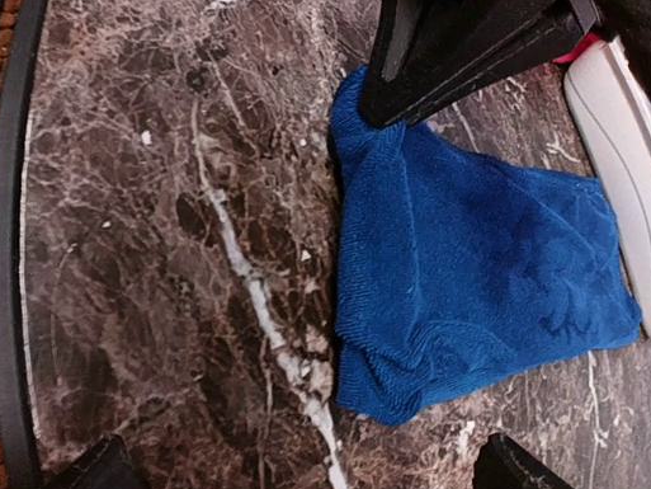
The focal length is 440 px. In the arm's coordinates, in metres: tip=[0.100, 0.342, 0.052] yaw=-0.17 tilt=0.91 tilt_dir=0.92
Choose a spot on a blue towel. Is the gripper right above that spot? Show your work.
Blue towel: at (480, 274)
Spot straight below the gripper: (236, 443)
Gap right in the picture ≈ 0.111 m
Gap up in the picture ≈ 0.067 m
Picture right, in the arm's axes = (cos(yaw), sin(yaw)) = (cos(-0.17), sin(-0.17)) = (0.986, -0.169)
Picture up, in the arm's axes = (-sin(yaw), cos(yaw)) = (0.169, 0.986)
Move = gap right * picture right + gap up * picture up = 0.111 * (0.986, -0.169) + 0.067 * (0.169, 0.986) = (0.121, 0.047) m
Goal = tip + move = (0.100, 0.342) + (0.121, 0.047) = (0.221, 0.389) m
Length of the move = sqrt(0.121^2 + 0.047^2) = 0.130 m
Lined up (within 0.02 m)? 0.130 >= 0.02, so no
